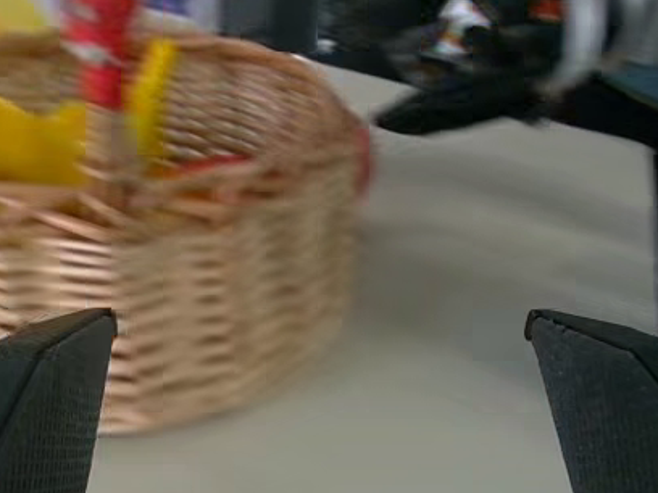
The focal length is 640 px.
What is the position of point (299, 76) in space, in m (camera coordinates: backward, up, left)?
(-0.306, 0.080, 0.015)

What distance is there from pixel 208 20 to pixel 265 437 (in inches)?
23.23

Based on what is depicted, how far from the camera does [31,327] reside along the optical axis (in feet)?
0.271

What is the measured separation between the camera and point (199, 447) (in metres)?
0.236

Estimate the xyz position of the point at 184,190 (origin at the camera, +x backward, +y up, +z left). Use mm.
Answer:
(-194, 17, 45)

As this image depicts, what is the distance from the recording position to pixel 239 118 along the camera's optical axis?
0.344 metres

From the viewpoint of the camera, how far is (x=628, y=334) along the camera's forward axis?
3.40 inches

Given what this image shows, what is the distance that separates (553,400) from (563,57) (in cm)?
25.5

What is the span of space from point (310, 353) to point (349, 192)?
0.247ft

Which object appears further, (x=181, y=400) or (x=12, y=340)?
(x=181, y=400)

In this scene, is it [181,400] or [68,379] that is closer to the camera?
[68,379]

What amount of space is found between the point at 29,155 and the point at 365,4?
216 mm

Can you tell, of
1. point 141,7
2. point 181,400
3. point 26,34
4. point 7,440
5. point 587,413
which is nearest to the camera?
point 7,440

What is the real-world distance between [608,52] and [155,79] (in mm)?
220

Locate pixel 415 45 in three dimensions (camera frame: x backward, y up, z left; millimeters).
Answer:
(-344, 104, -43)

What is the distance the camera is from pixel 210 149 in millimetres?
356

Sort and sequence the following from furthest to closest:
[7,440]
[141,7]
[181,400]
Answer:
[181,400] > [141,7] > [7,440]

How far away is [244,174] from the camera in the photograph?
0.207 metres

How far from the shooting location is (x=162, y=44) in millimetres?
309

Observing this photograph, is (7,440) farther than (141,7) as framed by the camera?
No

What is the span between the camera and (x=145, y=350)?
210 millimetres

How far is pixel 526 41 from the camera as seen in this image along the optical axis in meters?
0.318
